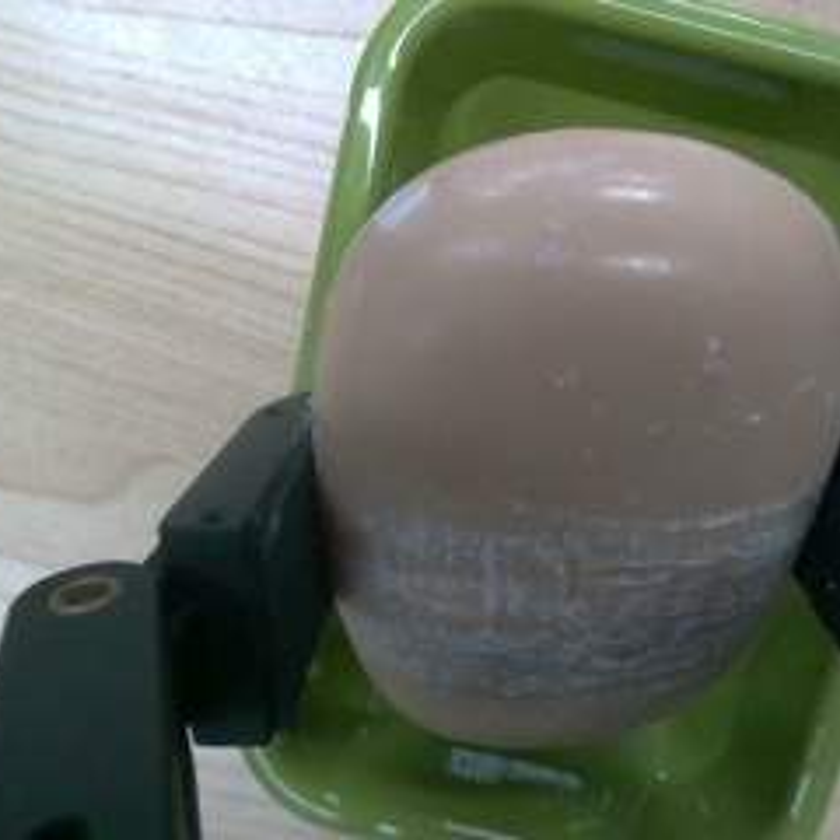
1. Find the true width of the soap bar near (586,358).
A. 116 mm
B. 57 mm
B. 57 mm
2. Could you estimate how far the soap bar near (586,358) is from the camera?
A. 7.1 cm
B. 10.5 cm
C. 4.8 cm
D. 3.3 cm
A. 7.1 cm
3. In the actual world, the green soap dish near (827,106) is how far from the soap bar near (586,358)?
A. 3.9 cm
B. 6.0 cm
B. 6.0 cm
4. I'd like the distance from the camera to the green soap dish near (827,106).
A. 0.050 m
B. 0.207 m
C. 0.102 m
C. 0.102 m
